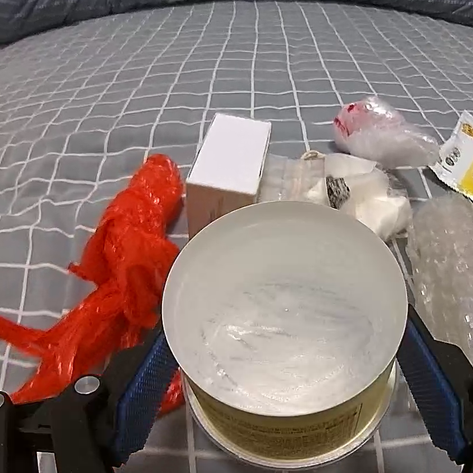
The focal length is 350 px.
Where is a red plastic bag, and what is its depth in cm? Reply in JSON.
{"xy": [106, 275], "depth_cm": 17.4}
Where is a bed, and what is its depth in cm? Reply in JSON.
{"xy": [290, 52], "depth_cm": 49.8}
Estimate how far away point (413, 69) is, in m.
0.485
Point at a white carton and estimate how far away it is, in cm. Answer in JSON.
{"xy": [229, 167], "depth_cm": 19.8}
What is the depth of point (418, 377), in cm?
8.7
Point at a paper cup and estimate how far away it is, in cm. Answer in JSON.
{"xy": [283, 310], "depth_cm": 9.0}
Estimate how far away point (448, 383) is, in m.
0.072
